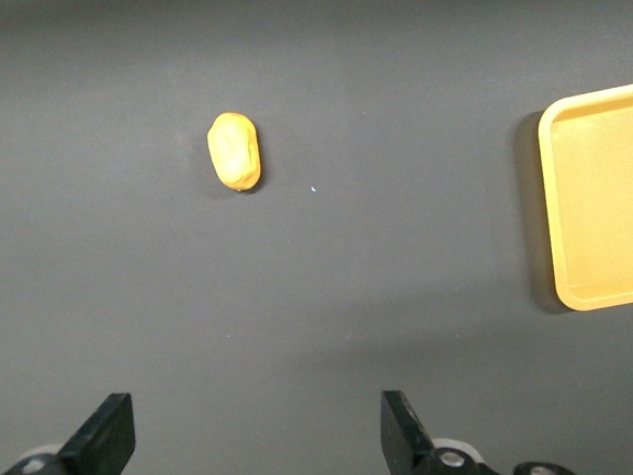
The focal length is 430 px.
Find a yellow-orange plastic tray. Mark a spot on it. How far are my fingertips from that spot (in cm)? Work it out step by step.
Where the fingertips would meet: pixel (258, 419), depth ≈ 16.4 cm
Yellow-orange plastic tray: pixel (585, 133), depth ≈ 52.7 cm
Forward = object depth − fingertip depth = 52.7 − 16.4 = 36.3 cm
Right of the fingertips ≈ 38.5 cm
Down from the fingertips ≈ -22.0 cm
Total distance = √(forward² + right² + down²) = √(36.3² + 38.5² + (-22.0)²) = 57.3 cm
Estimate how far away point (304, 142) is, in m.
0.541
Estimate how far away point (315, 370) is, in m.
0.580
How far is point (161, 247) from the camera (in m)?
0.563
